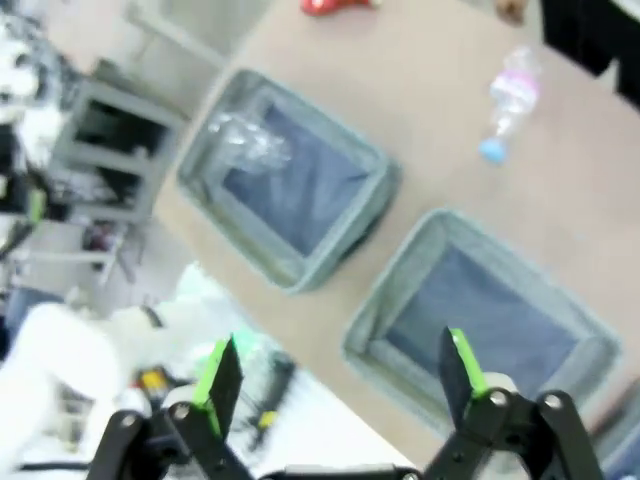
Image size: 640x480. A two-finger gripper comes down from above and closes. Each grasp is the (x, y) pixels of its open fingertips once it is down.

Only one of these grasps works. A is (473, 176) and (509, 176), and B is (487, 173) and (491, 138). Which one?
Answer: B

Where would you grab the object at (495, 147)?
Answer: [[469, 149], [514, 163]]

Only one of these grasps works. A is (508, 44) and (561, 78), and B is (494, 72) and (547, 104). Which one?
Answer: B

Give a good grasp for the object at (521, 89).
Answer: [[488, 75], [546, 107]]

